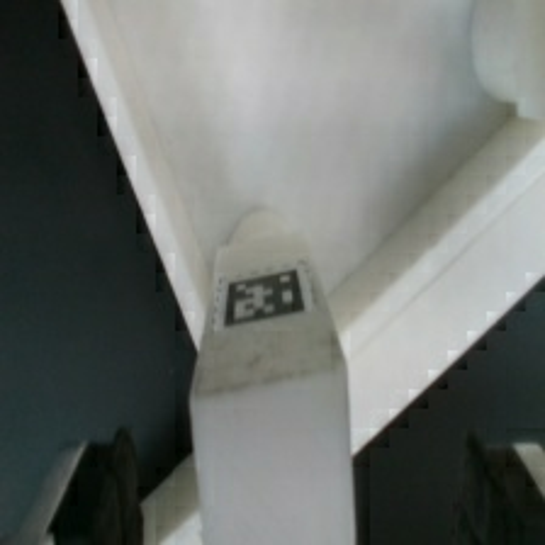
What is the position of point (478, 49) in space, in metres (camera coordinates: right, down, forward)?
(0.077, -0.047, 0.148)

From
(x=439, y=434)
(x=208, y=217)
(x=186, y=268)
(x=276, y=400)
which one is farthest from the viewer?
(x=439, y=434)

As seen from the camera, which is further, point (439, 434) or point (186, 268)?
point (439, 434)

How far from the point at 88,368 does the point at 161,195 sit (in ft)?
0.216

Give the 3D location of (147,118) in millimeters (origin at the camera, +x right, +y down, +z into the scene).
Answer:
(-49, -32, 146)

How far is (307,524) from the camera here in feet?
0.251

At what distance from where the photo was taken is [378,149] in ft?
0.520

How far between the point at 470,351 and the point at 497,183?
0.056 m

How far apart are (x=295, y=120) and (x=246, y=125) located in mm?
20

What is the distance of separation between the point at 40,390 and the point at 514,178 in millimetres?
195

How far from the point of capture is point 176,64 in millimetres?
149

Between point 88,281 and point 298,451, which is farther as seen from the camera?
point 88,281

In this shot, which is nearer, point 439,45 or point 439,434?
point 439,45

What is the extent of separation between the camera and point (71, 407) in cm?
16.9

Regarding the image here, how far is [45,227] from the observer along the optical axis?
0.516 feet

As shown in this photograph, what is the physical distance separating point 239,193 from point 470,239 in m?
0.088

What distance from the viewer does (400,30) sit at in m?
0.153

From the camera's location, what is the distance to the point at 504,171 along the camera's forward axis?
0.139 metres

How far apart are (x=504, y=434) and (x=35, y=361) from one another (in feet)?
0.703

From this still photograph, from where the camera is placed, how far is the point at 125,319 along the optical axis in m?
0.165

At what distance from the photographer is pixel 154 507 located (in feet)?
0.552

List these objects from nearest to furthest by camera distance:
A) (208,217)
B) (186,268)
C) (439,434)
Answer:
(186,268) < (208,217) < (439,434)

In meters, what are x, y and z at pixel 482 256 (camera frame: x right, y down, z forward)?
(0.075, -0.002, 0.140)
